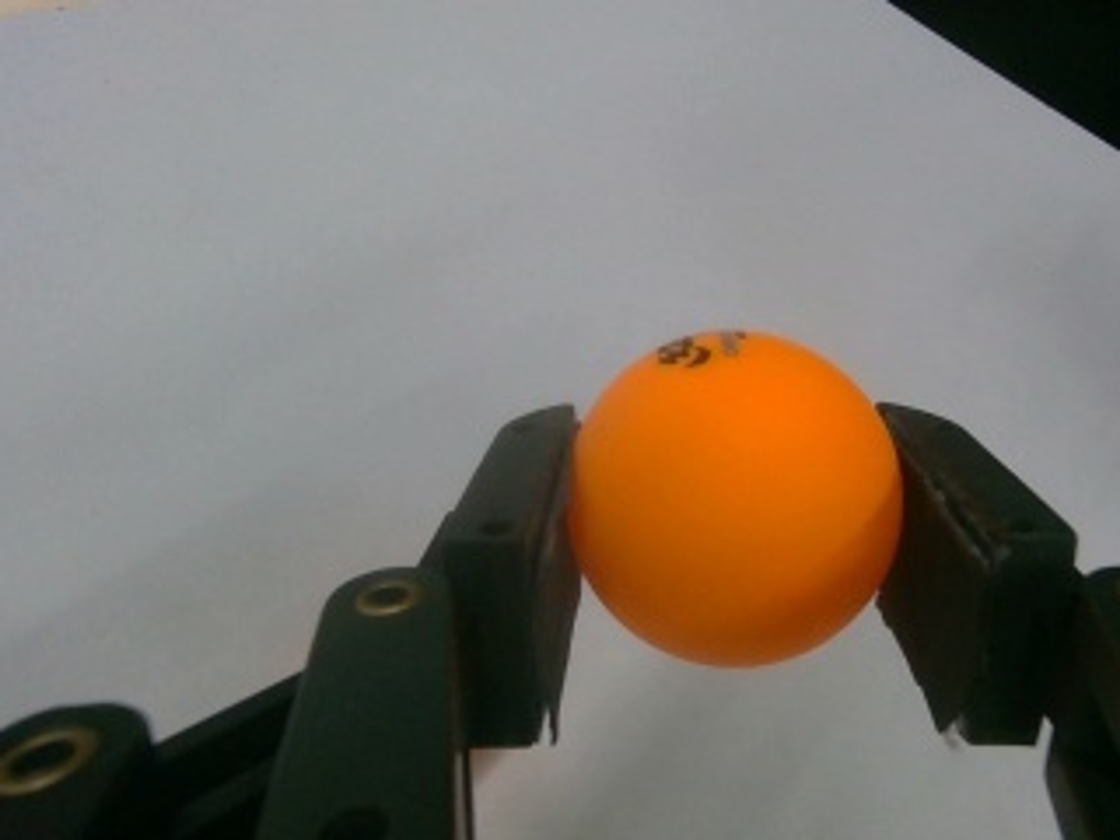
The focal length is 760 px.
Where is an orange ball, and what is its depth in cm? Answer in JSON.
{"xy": [736, 498], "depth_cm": 6.6}
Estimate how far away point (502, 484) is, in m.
0.081
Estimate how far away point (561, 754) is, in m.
0.176
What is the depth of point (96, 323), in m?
0.208
